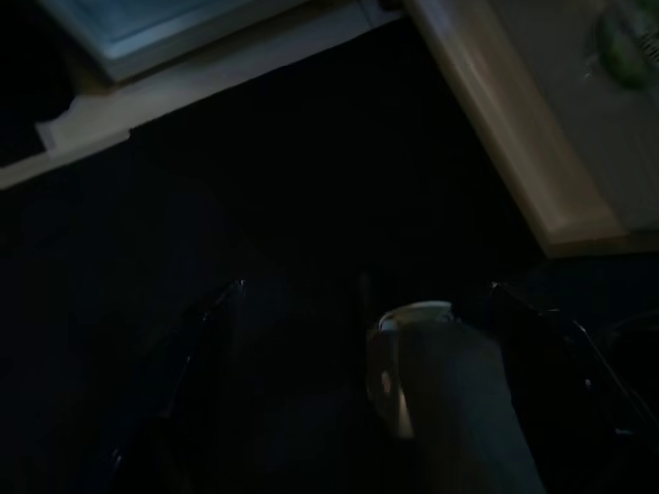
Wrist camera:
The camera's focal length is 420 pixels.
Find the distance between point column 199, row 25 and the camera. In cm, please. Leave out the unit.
41.4
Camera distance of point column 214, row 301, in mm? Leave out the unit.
89
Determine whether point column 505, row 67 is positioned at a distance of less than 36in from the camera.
yes
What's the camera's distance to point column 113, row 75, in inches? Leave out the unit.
16.8
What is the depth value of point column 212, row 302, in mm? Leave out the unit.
88
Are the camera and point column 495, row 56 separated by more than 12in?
yes
